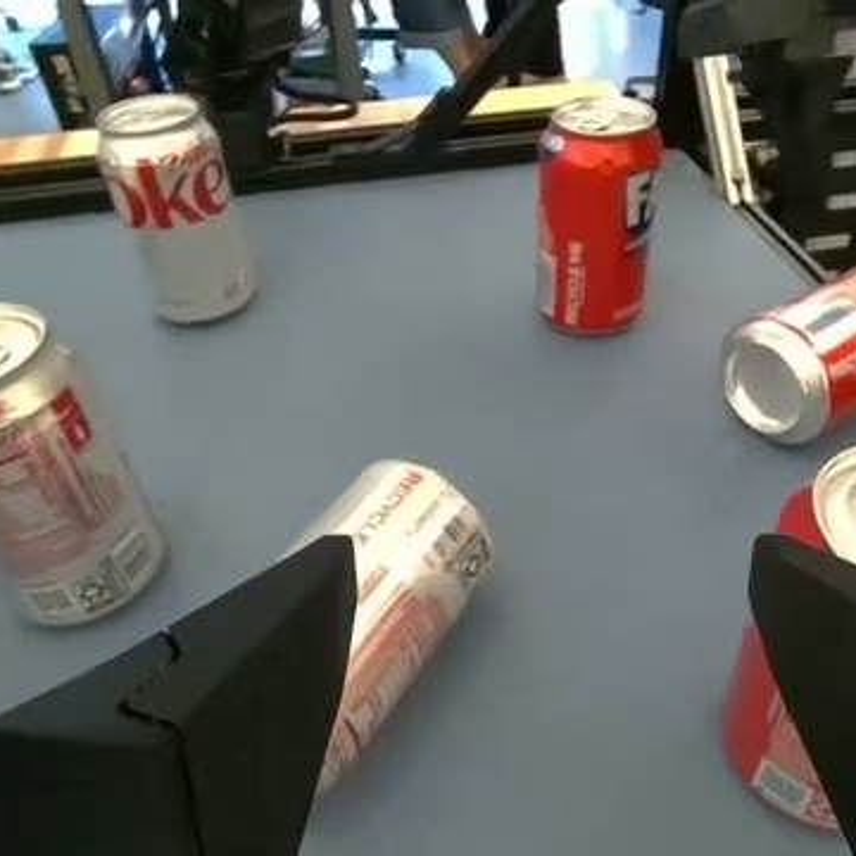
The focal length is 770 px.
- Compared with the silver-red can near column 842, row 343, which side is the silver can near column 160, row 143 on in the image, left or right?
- Left.
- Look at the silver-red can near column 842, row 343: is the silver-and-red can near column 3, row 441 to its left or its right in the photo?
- Left.
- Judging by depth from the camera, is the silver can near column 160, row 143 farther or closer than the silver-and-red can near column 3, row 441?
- Farther.
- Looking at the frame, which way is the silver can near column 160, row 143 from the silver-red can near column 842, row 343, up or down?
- Up.
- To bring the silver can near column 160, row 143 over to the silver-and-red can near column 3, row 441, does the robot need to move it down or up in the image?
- Down.
